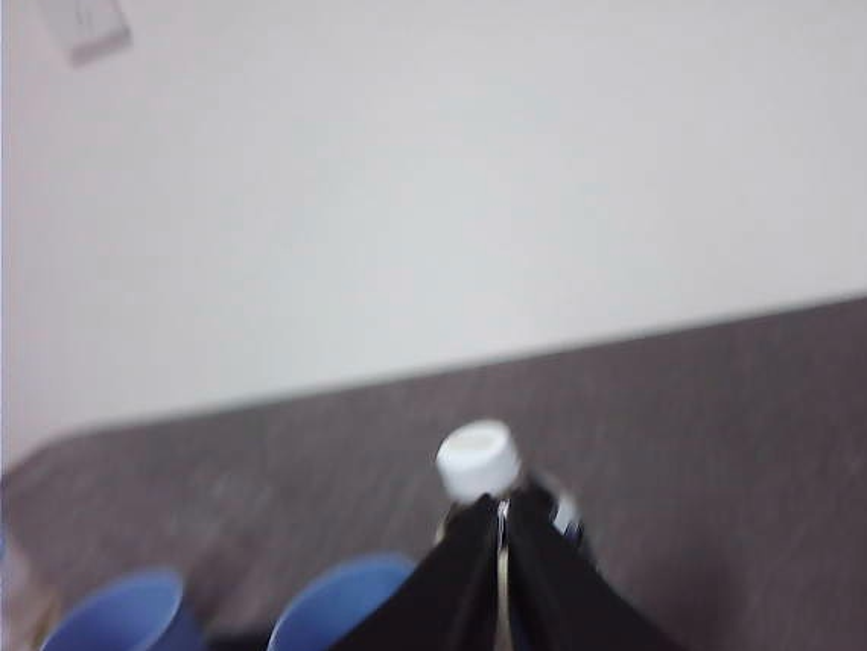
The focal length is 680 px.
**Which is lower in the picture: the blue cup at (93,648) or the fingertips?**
the blue cup at (93,648)

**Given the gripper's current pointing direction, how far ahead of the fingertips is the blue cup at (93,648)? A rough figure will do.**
21 cm

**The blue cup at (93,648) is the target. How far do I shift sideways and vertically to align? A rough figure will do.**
left by 24 cm and down by 24 cm

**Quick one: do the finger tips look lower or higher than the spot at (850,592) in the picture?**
higher

